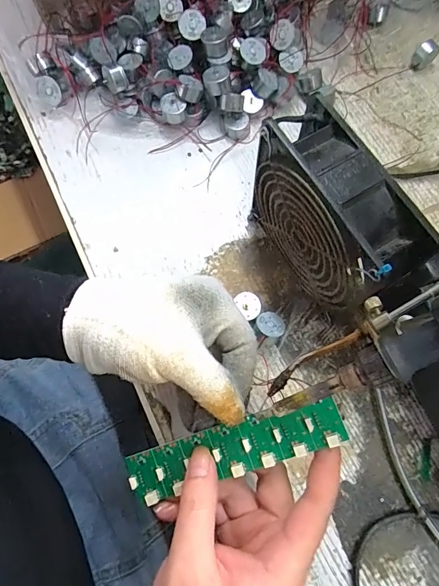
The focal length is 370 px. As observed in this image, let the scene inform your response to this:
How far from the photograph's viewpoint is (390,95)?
1.198 feet

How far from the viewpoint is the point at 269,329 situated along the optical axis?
28.7cm

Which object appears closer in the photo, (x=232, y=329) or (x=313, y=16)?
(x=232, y=329)

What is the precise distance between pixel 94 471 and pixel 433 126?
0.476m

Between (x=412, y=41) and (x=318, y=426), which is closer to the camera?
(x=318, y=426)

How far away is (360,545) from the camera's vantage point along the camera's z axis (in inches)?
10.27

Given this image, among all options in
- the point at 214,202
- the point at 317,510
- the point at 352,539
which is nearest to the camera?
the point at 317,510

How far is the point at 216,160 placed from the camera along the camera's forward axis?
1.130ft

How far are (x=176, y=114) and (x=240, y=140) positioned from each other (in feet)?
0.207

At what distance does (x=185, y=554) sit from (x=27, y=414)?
27.1 cm

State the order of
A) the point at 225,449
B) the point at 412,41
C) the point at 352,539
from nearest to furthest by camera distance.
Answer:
the point at 225,449 < the point at 352,539 < the point at 412,41

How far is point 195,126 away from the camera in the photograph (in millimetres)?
351

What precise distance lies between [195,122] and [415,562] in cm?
39.5

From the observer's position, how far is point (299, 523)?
0.650ft

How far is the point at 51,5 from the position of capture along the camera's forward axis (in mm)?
331

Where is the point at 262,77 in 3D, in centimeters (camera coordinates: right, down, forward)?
(4.0, -19.5, 33.4)

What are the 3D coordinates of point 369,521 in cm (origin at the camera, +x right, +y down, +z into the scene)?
(10.8, 16.3, 26.6)

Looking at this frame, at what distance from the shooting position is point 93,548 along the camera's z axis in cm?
35.6

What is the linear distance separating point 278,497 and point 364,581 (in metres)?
0.102

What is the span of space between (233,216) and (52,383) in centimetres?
26.8

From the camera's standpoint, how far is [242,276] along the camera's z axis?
0.318 meters

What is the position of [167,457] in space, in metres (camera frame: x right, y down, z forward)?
(-0.033, 0.104, 0.237)

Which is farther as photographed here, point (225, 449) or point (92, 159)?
point (92, 159)
